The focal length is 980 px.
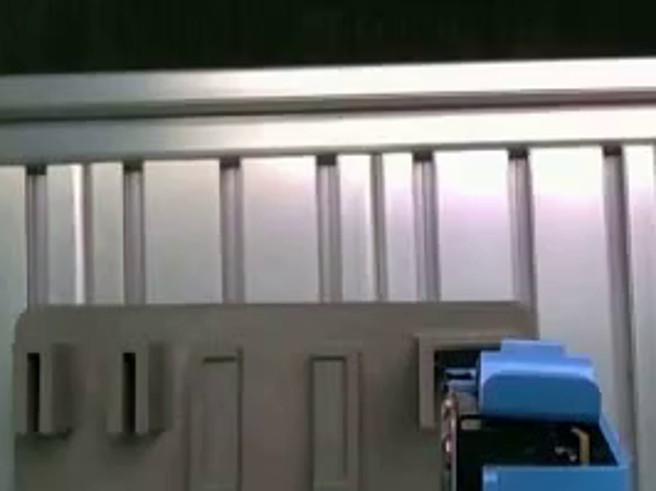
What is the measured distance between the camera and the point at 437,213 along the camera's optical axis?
0.40m

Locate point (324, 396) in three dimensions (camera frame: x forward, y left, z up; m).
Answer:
(0.383, 0.001, -0.059)

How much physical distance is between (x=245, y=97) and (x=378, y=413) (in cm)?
14.0

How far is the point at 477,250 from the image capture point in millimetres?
399

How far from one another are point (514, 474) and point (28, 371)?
29.1cm

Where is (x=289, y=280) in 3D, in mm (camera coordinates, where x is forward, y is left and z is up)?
(404, 15, -14)

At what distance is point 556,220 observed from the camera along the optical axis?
39.7cm

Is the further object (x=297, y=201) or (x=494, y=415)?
(x=297, y=201)

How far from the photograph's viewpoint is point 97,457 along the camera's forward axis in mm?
396

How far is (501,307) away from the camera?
0.39m

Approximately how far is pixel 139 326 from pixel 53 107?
0.10 meters

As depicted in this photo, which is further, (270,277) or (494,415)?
(270,277)

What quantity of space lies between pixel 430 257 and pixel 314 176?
0.191 feet

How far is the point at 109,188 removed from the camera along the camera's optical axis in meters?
0.41

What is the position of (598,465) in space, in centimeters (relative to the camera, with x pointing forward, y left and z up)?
(13.4, -3.8, -3.1)

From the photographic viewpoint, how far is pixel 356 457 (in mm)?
379

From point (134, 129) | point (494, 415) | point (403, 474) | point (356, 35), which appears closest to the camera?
point (494, 415)

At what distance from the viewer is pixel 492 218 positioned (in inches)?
15.73

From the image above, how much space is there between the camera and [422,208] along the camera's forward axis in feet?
1.32

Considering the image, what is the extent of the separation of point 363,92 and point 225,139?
0.06 m

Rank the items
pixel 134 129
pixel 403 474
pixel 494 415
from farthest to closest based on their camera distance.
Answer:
1. pixel 134 129
2. pixel 403 474
3. pixel 494 415

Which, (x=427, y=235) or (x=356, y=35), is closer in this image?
(x=427, y=235)

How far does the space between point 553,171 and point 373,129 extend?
0.08 meters
